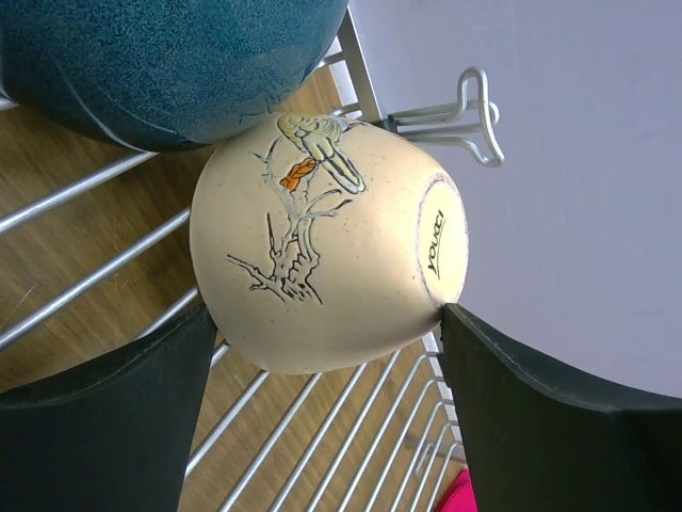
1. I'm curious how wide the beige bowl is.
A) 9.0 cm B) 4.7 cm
A) 9.0 cm
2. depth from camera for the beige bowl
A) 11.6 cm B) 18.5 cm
A) 11.6 cm
